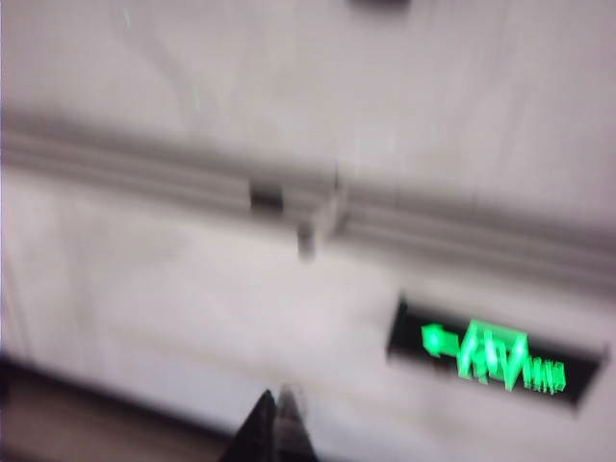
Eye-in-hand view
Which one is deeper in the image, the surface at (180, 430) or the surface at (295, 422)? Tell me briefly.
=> The farther one is the surface at (180, 430).
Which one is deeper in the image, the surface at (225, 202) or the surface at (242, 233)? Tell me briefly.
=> The farther one is the surface at (242, 233).
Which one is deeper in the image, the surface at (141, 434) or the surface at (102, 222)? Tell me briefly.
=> The farther one is the surface at (141, 434).
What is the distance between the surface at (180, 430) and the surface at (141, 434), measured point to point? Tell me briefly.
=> Just about 0.109 m.
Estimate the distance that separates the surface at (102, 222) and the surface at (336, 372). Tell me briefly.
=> The distance is about 0.616 m.
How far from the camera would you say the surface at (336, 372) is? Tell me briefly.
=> The camera is 0.989 m from the surface at (336, 372).
